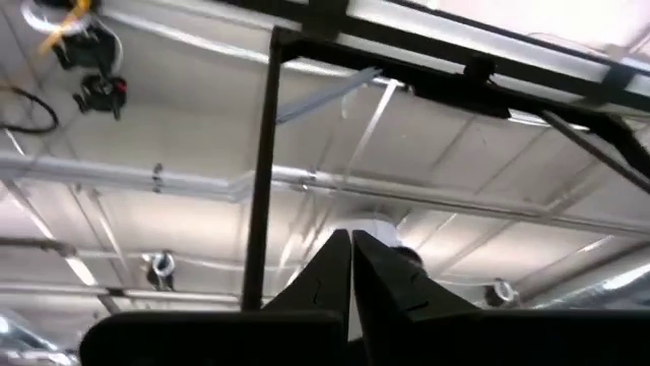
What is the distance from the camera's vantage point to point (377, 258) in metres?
0.082

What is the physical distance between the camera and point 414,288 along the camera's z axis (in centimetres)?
6.7

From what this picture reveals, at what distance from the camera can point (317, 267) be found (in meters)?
0.075

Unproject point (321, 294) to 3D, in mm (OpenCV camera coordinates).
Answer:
(0, 22, 65)

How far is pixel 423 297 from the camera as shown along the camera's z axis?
0.063 m

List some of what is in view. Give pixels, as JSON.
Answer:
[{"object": "ceiling", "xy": [458, 174]}]

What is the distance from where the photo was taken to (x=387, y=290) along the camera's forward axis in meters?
0.069

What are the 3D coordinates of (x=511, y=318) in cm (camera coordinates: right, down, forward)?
(2.0, 1.4, 3.5)

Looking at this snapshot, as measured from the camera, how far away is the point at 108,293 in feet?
10.279

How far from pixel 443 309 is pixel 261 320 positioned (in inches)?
1.50

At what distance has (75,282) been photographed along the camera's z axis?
315.2 centimetres

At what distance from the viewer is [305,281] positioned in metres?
0.069
